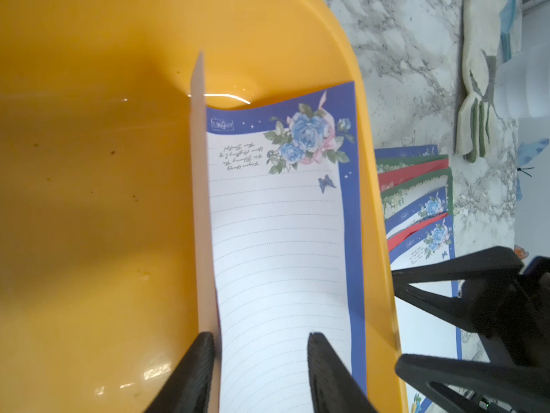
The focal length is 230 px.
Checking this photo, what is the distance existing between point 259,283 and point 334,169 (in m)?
0.083

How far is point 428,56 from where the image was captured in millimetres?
315

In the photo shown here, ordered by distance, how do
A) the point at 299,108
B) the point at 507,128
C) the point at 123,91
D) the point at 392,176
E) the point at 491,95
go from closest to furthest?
the point at 123,91 → the point at 299,108 → the point at 392,176 → the point at 491,95 → the point at 507,128

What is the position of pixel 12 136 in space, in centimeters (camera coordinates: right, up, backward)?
(-11.4, 2.8, -9.2)

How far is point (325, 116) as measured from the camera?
136 mm

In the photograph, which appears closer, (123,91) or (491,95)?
(123,91)

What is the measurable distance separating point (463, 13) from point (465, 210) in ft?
0.920

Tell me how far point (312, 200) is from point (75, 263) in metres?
0.132

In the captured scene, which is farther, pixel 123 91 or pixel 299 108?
pixel 299 108

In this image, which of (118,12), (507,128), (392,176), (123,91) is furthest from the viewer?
(507,128)

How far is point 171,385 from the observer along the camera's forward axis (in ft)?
0.207

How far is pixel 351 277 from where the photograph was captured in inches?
6.01

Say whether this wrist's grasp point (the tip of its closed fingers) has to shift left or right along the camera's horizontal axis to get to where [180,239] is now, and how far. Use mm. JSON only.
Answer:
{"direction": "left", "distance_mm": 51}

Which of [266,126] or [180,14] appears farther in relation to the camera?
[266,126]

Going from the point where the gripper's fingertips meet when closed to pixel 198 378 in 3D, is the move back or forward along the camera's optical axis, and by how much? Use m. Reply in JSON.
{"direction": "back", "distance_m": 0.024}

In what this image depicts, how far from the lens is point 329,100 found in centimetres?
13.2

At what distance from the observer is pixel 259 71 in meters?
0.128

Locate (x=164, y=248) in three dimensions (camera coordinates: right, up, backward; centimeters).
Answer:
(-6.5, -2.3, -13.1)

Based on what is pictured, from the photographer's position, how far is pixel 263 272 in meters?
0.151

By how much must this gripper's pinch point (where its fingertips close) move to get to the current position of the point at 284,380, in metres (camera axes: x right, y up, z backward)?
(0.013, -0.068, -0.076)

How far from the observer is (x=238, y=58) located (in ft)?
0.383

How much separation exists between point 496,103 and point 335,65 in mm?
514

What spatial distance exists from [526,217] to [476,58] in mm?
463

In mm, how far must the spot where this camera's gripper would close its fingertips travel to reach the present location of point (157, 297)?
71

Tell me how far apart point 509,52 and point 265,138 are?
2.025ft

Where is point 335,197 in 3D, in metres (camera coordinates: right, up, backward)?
(0.037, 0.005, -0.145)

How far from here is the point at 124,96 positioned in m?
0.116
